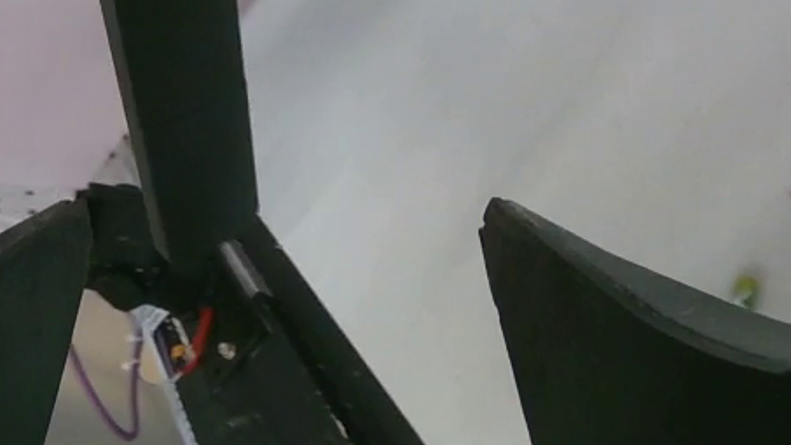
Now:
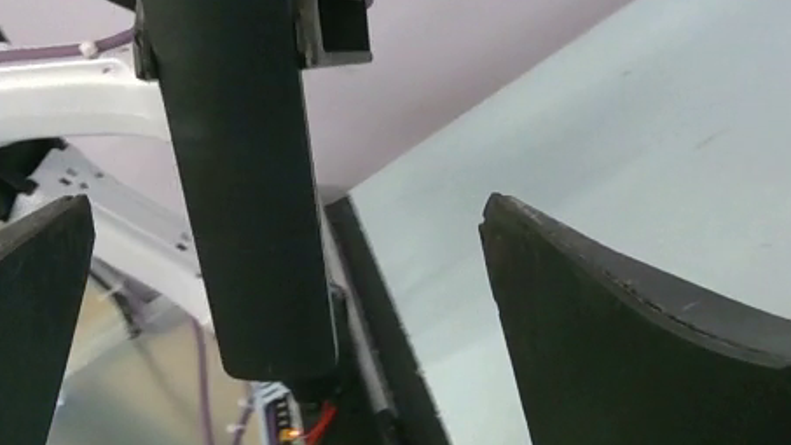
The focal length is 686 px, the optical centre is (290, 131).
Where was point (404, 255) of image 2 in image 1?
hidden
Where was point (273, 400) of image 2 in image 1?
[158, 325]
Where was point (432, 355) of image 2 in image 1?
[285, 229]
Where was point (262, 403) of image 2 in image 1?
[150, 332]
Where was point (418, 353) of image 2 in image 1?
[272, 230]
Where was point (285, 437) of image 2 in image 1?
[177, 353]
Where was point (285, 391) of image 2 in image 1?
[166, 314]
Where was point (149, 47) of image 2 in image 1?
moved
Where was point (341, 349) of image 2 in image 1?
[203, 253]
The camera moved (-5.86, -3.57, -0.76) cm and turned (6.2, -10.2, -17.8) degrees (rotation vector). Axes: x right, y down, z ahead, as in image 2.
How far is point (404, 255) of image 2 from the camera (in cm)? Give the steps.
Match in image 1: hidden, so can't triangulate
Depth ≈ 70.7 cm
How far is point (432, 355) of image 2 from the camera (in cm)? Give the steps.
Match in image 1: (285, 229)
Lens distortion: small
Without the rotation = (285, 229) rotated by (-6.2, 10.2, 17.8) degrees = (365, 319)
Shift in x = 365 − 432 = -67 px
Pixels from centre = 365 − 290 = 75 px
Depth = (focal length × move right − pixels from centre × move ahead) / shift = (686 × (-5.86) − 75 × (-0.76)) / (-67) = (-4019.96 − (-57)) / (-67) = -3962.96 / (-67) = 59.1 cm
